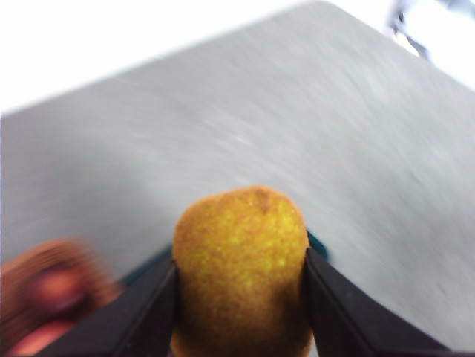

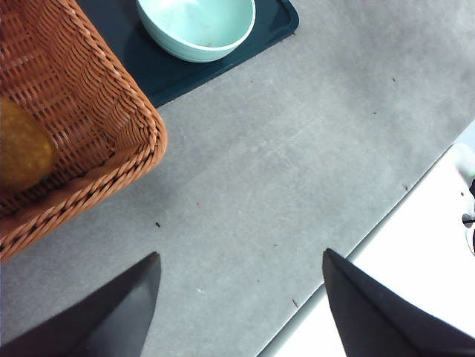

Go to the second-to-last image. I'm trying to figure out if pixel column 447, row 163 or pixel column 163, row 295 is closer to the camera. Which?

pixel column 163, row 295

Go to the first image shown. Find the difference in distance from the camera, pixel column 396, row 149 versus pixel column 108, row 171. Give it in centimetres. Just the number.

11.5

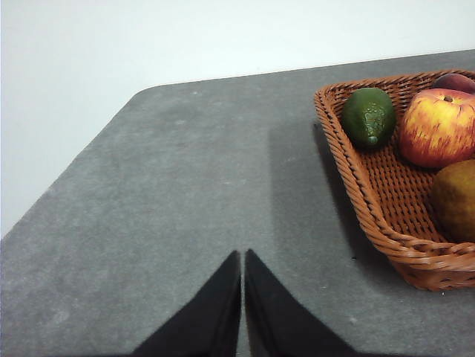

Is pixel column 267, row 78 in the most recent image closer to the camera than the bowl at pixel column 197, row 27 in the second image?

no

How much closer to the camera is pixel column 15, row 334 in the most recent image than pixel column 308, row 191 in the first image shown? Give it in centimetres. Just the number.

30.6

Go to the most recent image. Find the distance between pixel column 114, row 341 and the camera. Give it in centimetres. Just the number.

23.2

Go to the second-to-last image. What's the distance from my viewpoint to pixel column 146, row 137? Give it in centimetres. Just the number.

27.4

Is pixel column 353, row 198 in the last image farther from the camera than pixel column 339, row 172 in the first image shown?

no

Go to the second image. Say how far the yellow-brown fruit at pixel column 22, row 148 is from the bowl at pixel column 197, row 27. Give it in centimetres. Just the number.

23.5

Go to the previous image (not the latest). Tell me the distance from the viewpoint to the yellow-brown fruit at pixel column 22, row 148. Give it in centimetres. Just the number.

23.7

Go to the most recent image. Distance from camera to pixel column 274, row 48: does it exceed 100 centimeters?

no

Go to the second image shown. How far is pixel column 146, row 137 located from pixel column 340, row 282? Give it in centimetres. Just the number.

21.3

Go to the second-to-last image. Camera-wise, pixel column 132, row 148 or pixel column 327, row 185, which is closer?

pixel column 132, row 148

